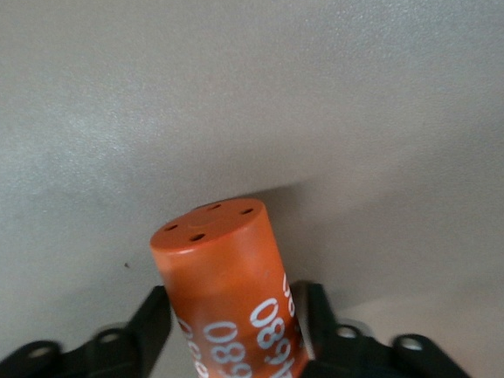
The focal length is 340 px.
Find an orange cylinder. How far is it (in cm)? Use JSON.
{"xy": [217, 259], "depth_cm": 11.2}
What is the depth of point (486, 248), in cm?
14.7
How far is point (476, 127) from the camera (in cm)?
13.5
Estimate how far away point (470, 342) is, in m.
0.158
